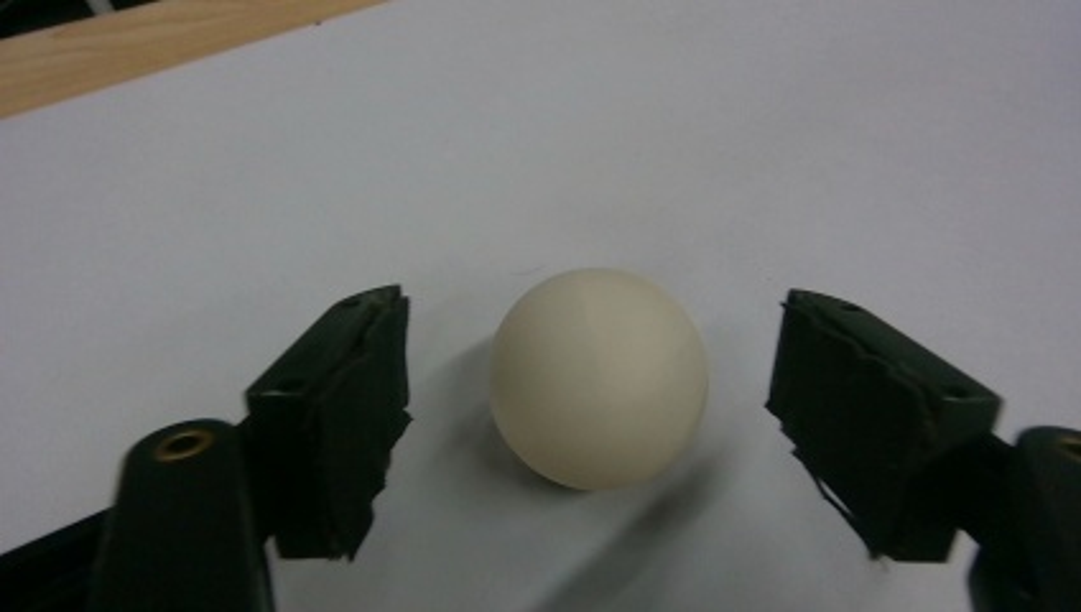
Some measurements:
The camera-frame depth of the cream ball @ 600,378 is 3.4 in.
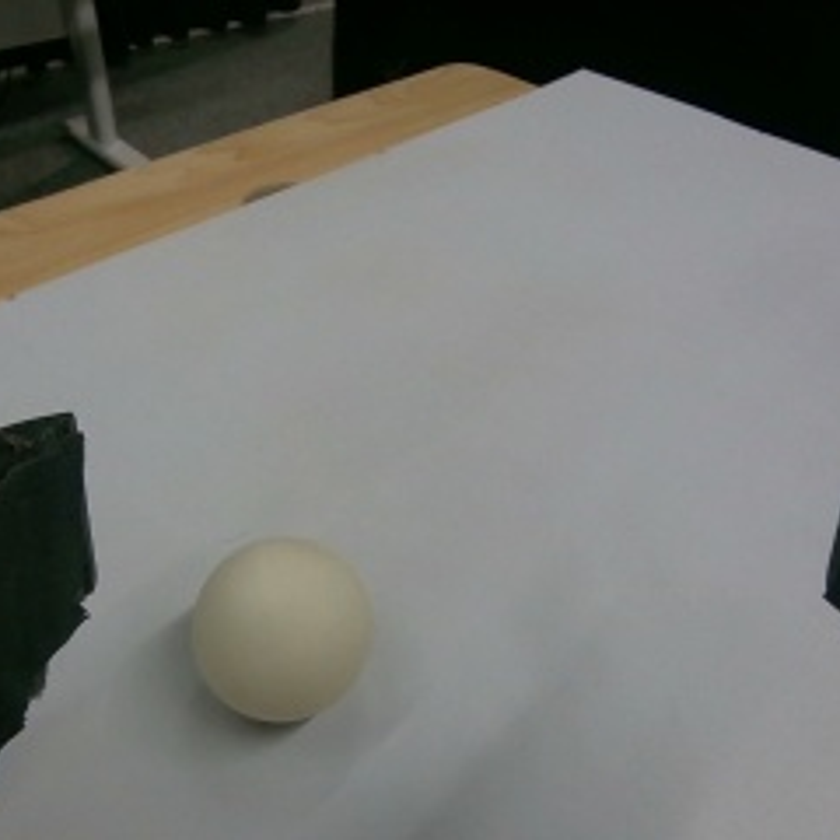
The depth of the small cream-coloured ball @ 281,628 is 6.1 in.
